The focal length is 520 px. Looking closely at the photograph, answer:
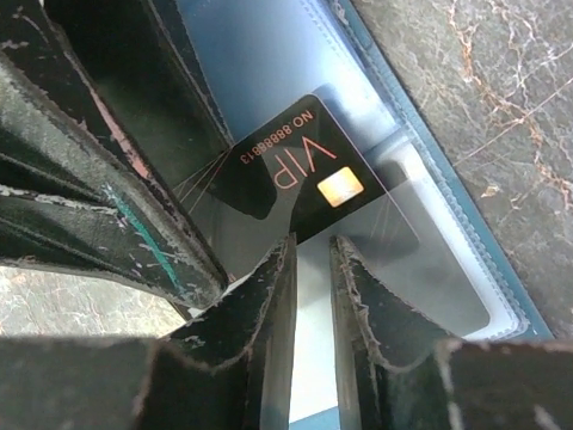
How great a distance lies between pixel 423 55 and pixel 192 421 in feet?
0.389

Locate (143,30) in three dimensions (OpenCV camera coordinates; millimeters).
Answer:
(-36, -47, 132)

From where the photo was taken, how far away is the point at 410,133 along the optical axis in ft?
0.463

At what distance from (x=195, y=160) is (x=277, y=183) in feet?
0.083

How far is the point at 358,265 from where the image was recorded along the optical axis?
0.115 meters

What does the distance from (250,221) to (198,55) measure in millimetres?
53

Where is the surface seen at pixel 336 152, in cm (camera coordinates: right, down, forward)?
(1.4, -1.8, 14.3)

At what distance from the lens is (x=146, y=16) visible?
12.9 cm

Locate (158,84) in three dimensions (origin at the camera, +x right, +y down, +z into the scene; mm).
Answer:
(-35, -36, 141)

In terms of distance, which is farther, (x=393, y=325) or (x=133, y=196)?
(x=133, y=196)

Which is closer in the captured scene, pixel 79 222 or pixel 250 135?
pixel 79 222

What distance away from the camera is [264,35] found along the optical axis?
0.485 feet

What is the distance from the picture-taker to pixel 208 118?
0.474ft

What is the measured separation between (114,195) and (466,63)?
94 millimetres

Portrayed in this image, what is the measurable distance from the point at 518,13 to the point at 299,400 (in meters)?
0.139

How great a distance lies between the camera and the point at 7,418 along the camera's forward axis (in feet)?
0.107

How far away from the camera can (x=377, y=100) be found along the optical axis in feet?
0.461

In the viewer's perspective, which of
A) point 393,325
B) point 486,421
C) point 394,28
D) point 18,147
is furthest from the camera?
point 394,28

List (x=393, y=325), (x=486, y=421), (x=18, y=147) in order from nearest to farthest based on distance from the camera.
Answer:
(x=486, y=421) → (x=393, y=325) → (x=18, y=147)

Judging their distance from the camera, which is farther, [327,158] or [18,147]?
[327,158]

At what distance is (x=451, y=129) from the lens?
0.138 meters

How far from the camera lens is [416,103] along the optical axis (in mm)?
141

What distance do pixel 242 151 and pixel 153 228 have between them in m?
0.041
